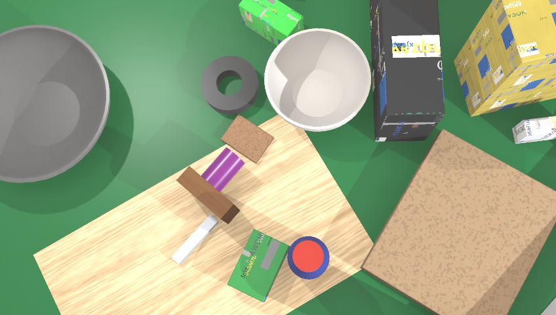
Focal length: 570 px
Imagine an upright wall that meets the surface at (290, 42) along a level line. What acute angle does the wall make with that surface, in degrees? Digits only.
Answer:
9
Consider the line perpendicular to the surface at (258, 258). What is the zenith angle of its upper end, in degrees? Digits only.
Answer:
0
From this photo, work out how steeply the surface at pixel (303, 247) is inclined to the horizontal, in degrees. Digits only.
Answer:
0
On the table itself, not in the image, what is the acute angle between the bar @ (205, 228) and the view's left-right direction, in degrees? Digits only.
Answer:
48
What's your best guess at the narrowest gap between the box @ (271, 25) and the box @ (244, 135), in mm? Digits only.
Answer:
99
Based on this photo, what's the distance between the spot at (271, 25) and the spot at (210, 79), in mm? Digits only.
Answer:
99
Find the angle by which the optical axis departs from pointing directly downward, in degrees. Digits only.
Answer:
13
